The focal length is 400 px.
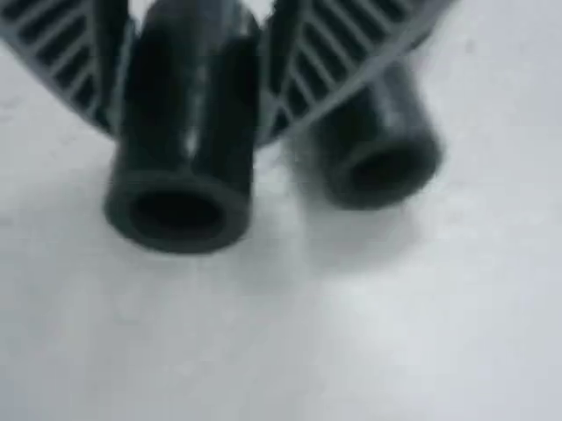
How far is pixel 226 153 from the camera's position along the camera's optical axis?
81 mm

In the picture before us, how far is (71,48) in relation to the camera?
0.076 m

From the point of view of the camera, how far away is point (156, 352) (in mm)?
167

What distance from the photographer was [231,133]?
0.083 metres

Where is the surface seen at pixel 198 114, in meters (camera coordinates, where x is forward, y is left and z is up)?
(0.081, 0.016, 0.018)

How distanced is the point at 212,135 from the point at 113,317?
0.120 m

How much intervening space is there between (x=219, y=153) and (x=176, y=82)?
0.72 inches

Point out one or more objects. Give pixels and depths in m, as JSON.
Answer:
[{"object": "sleeve", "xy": [180, 167], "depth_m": 0.076}]

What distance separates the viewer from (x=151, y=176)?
7.7cm

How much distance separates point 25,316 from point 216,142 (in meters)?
0.139

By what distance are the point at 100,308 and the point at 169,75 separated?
0.398 feet

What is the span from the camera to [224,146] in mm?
81

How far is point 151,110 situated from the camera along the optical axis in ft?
0.271

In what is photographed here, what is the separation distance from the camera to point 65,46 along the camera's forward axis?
0.249 feet

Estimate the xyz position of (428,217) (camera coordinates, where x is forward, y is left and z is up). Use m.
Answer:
(0.151, -0.058, -0.005)
